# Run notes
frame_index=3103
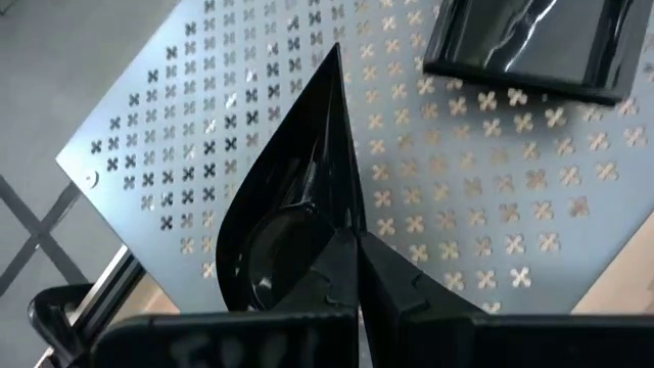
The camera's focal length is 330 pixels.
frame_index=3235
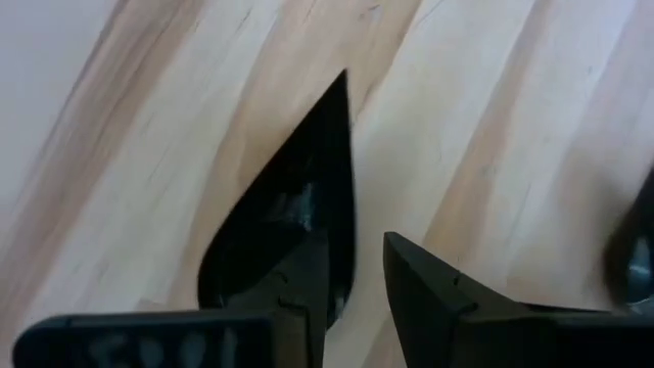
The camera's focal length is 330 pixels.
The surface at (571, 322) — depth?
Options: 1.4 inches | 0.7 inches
1.4 inches
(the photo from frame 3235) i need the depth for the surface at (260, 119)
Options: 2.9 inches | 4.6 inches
4.6 inches
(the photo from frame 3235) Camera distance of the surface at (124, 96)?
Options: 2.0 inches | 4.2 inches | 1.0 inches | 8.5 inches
4.2 inches
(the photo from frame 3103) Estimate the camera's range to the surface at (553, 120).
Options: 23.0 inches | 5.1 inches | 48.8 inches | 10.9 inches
5.1 inches
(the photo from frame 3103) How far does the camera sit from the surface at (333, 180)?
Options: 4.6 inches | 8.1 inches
4.6 inches
